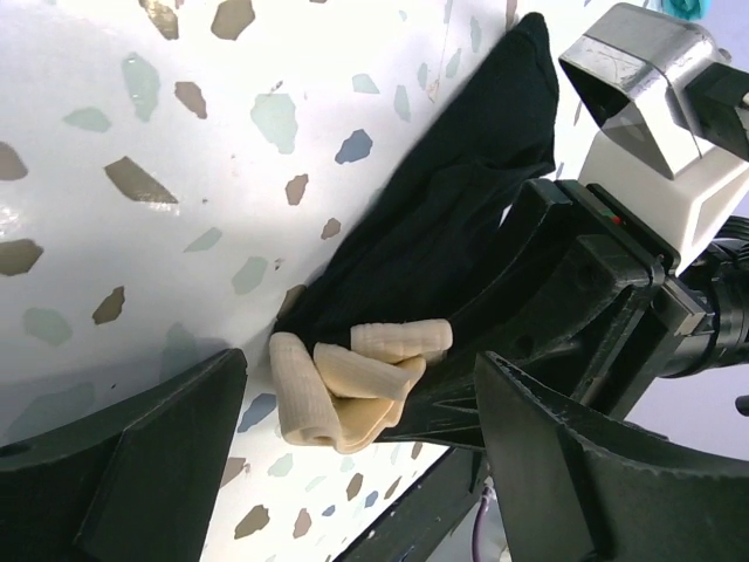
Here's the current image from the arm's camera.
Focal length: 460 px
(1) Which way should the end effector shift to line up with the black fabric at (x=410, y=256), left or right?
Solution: Right.
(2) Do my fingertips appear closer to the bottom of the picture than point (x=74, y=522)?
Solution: No.
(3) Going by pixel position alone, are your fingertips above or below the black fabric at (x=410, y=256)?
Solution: Below.
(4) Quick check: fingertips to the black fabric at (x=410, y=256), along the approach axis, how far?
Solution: ~5.3 centimetres.
